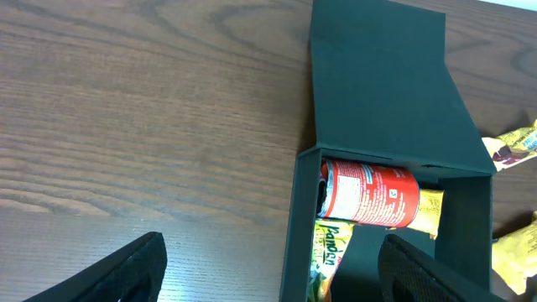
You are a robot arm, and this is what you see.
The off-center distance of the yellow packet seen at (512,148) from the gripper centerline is thirteen inches to the right.
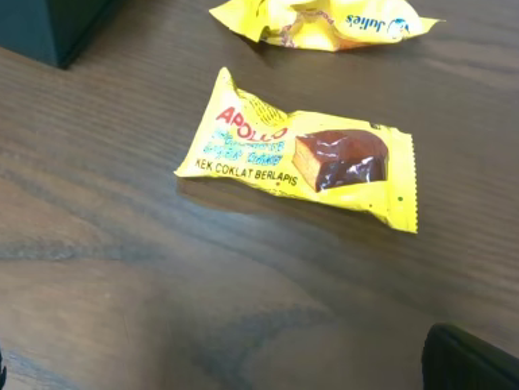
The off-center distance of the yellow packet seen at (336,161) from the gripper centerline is two inches to the right.
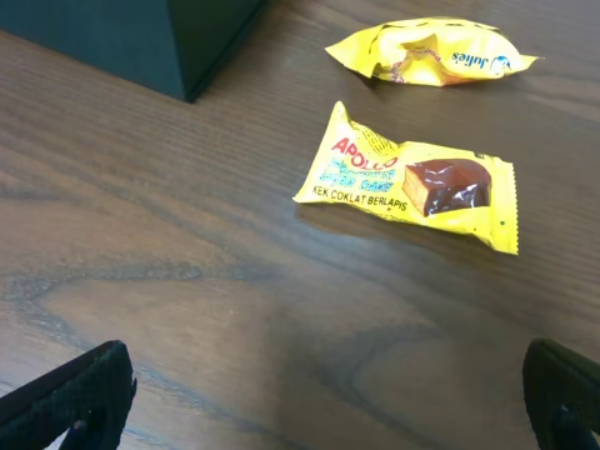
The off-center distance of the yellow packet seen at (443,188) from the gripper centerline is two inches to the right.
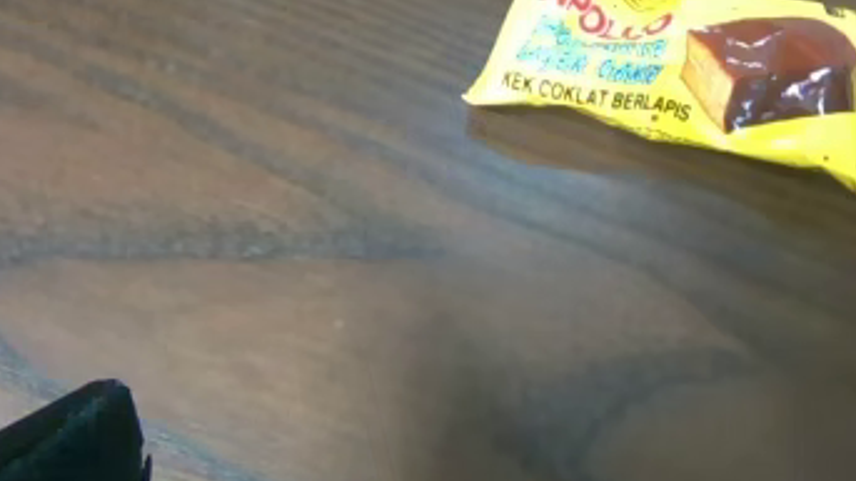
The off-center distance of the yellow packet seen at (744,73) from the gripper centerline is two inches to the right.
